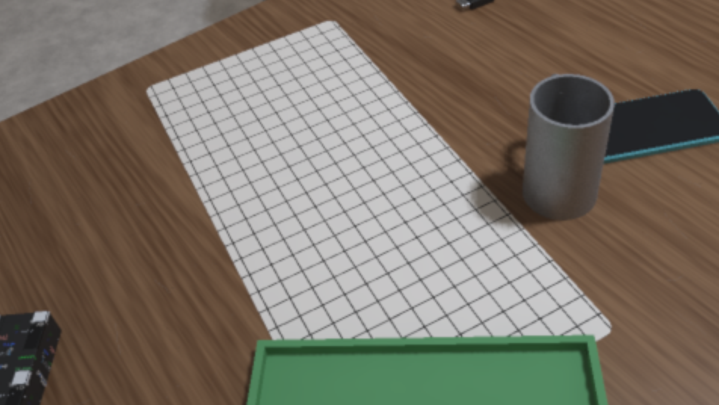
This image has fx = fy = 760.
**Estimate the distance from the camera to the phone seen at (663, 126).
(A) 17.4 in
(B) 10.9 in
(C) 27.8 in**
C

**Estimate the distance from the camera to the mug seen at (565, 148).
(A) 23.3 in
(B) 5.3 in
(C) 11.1 in
(D) 2.5 in**
A

**Estimate the distance from the camera to the surface at (459, 286).
(A) 24.3 in
(B) 13.4 in
(C) 7.4 in
(D) 43.9 in**
A

**Estimate the distance from the camera to the surface at (576, 14).
(A) 33.5 in
(B) 19.5 in
(C) 11.3 in
(D) 57.5 in**
A

**Estimate the distance from the camera to the surface at (277, 402).
(A) 211.0 in
(B) 99.6 in
(C) 22.2 in
(D) 47.0 in**
C

**Estimate the distance from the camera to the surface at (73, 32).
(A) 93.2 in
(B) 44.7 in
(C) 194.2 in**
A

**Tell me: the surface at (46, 321) or the surface at (458, 88), which is nearer the camera?
(A) the surface at (458, 88)
(B) the surface at (46, 321)**
B

**please estimate depth for the surface at (583, 198)
(A) 25.1 in
(B) 40.3 in**
A

